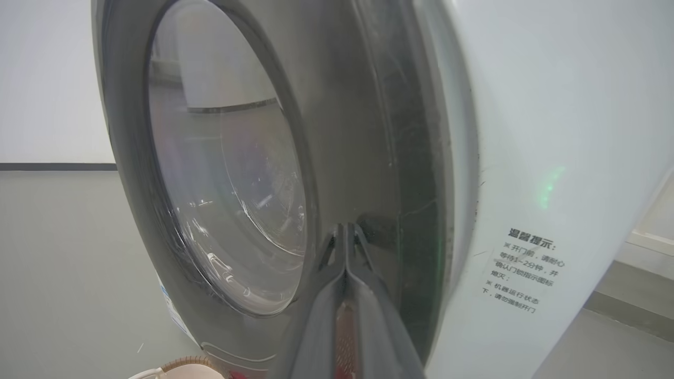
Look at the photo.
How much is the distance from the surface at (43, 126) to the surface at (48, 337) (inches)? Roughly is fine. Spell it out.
forty-six inches
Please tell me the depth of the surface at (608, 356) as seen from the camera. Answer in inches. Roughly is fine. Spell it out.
twenty-four inches
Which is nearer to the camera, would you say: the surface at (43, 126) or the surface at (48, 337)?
the surface at (48, 337)
